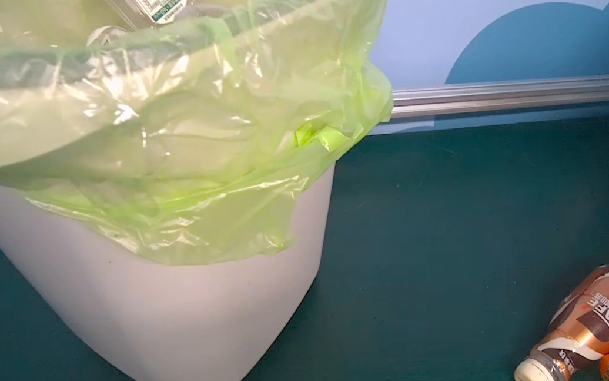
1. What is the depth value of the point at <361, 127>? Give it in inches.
8.8 inches.
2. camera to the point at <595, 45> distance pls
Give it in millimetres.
563 millimetres.
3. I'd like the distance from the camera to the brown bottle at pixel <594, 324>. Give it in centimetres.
32.8 centimetres.
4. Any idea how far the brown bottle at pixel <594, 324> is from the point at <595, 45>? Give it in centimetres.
45.3 centimetres.
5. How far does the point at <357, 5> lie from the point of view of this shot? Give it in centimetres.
19.2 centimetres.
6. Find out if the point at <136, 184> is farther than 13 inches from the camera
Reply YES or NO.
NO.
